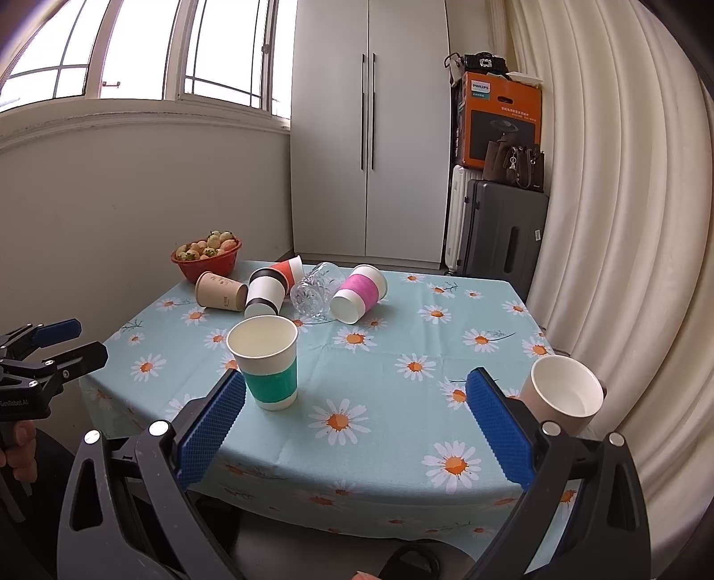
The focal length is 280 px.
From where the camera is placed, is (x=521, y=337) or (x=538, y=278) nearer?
(x=521, y=337)

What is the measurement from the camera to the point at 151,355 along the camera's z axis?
0.351 meters

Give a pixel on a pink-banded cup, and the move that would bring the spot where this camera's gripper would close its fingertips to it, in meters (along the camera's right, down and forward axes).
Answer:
[359,294], offset (0.009, -0.040, 0.306)

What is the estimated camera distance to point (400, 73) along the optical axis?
1.224m

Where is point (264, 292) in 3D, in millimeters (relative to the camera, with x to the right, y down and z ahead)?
(-144, -8, 429)

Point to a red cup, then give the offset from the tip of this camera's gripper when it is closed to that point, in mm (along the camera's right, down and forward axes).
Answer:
(288, 268), offset (-124, -90, 380)

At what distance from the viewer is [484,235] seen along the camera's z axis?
3.689ft

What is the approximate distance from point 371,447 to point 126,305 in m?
0.826

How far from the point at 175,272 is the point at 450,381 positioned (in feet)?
3.174

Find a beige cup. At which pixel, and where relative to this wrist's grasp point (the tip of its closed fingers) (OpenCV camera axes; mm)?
(562,395), offset (243, 79, 106)

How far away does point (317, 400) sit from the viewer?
0.998 ft

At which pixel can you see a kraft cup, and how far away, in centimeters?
[221,290], 45.1 centimeters

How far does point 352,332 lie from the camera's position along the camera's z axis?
431mm

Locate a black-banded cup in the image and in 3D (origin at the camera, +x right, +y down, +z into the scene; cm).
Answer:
(264, 295), at (-14.2, -0.3, 42.4)

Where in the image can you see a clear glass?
[315, 290]

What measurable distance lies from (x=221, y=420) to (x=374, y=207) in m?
1.697

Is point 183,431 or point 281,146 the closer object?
point 183,431

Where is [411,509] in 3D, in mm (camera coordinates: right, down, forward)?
(58, 214, 210)

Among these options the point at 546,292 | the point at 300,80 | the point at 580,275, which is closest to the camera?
the point at 580,275

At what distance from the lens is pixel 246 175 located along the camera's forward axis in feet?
4.003

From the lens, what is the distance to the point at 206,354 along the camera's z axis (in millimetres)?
368

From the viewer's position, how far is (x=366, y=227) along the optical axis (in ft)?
5.682

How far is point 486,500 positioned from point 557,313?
3.483 feet
